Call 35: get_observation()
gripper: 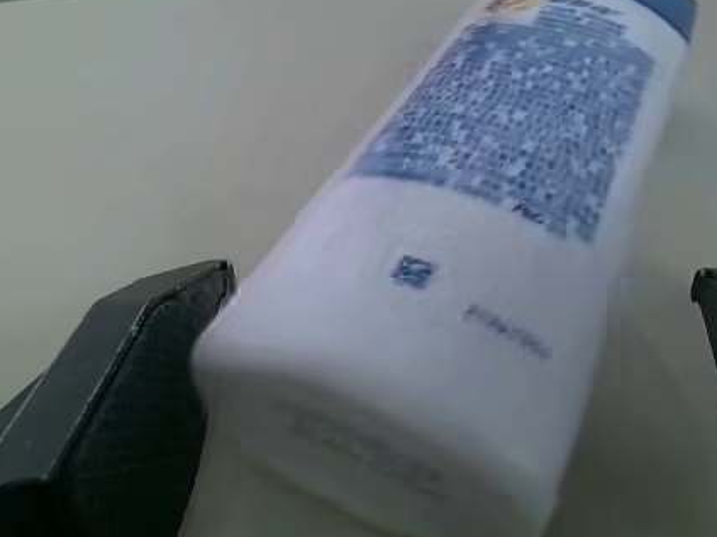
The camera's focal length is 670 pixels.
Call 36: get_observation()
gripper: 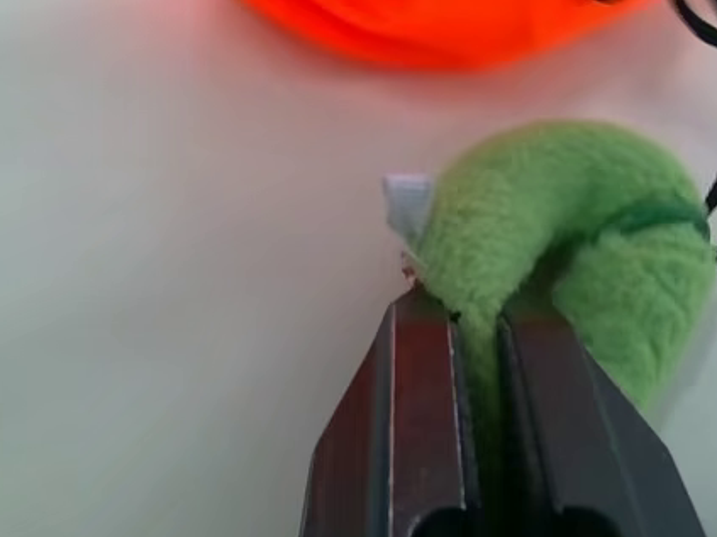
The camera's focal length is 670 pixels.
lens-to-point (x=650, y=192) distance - 9.1 centimetres
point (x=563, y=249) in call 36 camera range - 9.5 centimetres
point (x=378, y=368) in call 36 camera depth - 6.8 centimetres
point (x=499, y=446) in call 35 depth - 6.7 centimetres
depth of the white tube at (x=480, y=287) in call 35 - 7.7 centimetres
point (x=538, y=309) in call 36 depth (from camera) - 8.0 centimetres
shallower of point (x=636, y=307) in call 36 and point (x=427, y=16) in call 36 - point (x=636, y=307) in call 36
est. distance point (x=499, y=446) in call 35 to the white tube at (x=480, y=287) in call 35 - 1.9 centimetres
